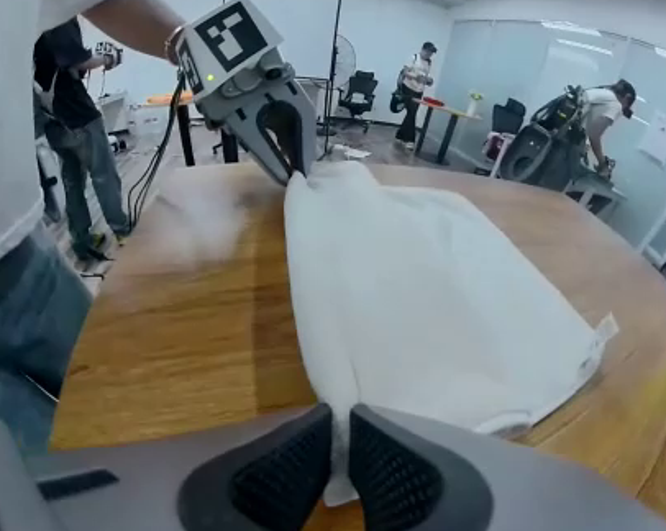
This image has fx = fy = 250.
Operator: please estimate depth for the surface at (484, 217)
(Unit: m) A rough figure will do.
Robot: About 0.31 m from the camera.
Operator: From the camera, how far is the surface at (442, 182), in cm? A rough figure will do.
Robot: Roughly 41 cm from the viewpoint.
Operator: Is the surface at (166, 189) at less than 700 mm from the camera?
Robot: Yes
